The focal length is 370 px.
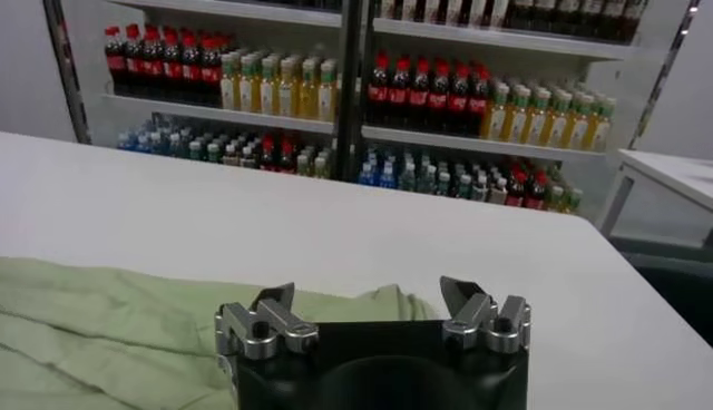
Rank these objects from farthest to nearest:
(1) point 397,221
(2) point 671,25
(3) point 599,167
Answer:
(3) point 599,167
(2) point 671,25
(1) point 397,221

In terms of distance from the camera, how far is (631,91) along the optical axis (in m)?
1.209

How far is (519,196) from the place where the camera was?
1.387 m

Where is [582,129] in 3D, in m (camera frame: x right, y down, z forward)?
(0.778, -0.279, 1.287)

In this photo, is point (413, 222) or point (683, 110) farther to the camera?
point (683, 110)

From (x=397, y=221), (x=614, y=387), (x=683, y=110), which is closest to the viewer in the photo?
(x=614, y=387)

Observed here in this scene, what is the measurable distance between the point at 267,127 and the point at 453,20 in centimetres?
85.1

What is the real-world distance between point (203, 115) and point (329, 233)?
3.508 feet

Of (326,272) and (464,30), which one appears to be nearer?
(326,272)

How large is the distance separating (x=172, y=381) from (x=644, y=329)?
1.581 ft

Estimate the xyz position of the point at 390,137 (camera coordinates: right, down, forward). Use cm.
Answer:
(10.8, -25.9, 133.6)

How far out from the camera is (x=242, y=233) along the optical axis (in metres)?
0.493

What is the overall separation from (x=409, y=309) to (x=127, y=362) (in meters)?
0.261

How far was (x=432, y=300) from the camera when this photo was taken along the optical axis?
0.414m

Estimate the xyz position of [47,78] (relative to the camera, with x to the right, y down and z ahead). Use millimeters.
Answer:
(-1702, -710, 1990)

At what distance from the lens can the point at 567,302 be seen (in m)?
0.437

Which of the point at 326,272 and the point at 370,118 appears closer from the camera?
the point at 326,272

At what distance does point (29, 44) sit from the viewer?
6.277 ft

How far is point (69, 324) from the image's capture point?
1.074ft

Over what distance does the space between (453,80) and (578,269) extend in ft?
3.094

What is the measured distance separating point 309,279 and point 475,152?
51.52 inches

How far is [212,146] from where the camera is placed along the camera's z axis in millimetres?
1436

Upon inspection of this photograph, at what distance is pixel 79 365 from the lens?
0.293 m
